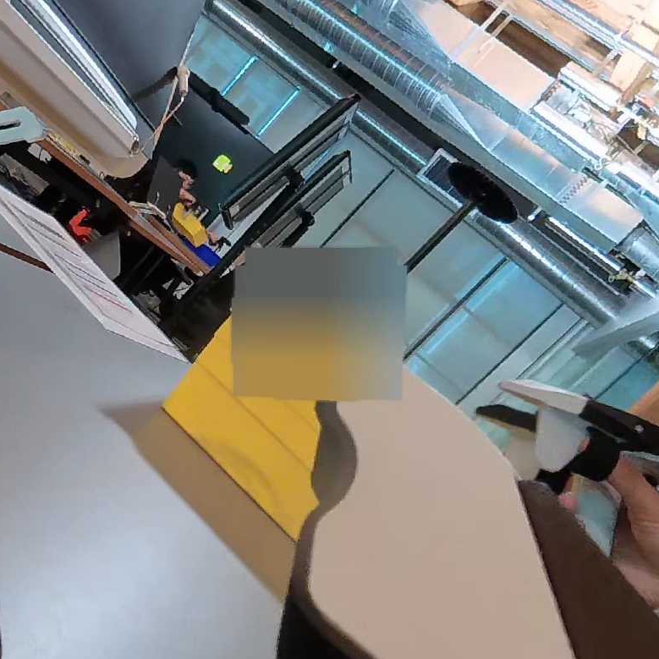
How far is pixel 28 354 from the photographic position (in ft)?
1.32

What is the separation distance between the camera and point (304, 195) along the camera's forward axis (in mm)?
1704

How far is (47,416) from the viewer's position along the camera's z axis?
347mm

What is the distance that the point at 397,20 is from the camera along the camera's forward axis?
5.32 m

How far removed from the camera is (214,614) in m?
0.32

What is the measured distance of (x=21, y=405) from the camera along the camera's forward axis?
0.33 m

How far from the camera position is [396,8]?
5.23 m

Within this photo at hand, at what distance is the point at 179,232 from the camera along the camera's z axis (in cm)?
450.9
